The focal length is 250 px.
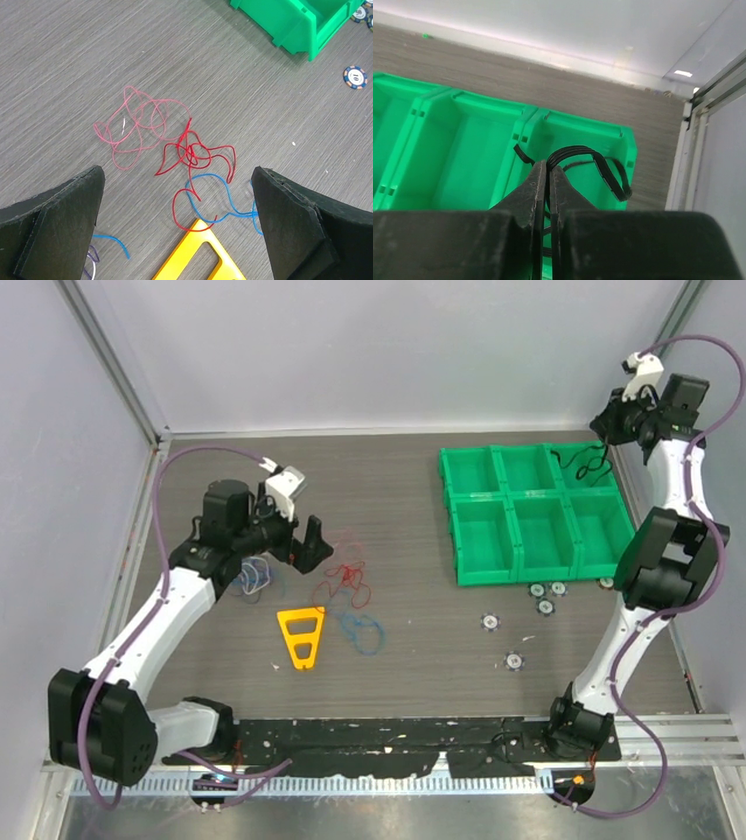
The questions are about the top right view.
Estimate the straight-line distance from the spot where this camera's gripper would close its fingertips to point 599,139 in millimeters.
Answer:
176

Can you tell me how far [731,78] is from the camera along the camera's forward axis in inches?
12.38

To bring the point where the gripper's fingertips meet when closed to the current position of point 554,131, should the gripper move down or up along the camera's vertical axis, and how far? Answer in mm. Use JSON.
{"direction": "up", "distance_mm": 29}

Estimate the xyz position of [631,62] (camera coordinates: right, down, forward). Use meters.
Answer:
(0.104, -0.112, 0.367)

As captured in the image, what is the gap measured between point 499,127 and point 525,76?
0.293 ft

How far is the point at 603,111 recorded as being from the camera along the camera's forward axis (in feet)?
1.174

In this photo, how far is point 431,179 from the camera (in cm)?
31.5

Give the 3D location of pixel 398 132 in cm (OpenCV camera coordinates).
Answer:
(-23.3, -1.1, 35.4)

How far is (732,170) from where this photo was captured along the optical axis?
0.946 feet

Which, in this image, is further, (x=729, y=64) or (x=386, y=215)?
(x=729, y=64)

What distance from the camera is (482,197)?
1.076 feet

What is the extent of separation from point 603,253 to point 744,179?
0.992 feet

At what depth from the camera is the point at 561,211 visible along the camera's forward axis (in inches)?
3.13

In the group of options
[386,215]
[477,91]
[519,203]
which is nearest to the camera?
[386,215]

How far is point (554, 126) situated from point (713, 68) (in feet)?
0.734

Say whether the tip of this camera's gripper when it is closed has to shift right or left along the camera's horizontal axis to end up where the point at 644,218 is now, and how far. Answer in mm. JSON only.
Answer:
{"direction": "right", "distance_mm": 19}

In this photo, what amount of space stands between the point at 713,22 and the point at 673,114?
0.128m

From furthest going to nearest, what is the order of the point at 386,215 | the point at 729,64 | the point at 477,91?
1. the point at 477,91
2. the point at 729,64
3. the point at 386,215

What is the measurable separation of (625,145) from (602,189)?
75 millimetres

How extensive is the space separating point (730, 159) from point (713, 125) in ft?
0.241

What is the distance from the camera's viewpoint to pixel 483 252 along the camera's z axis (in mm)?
31

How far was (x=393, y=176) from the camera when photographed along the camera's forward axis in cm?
26.0

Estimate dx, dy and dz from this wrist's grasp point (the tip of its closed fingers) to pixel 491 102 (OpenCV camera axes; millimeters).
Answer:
(-81, -66, 172)

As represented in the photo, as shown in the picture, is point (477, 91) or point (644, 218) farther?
point (477, 91)

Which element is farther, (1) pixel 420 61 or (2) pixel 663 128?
(1) pixel 420 61

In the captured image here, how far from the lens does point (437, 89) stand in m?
0.320

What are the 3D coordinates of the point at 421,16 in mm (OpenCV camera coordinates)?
(-223, -199, 397)
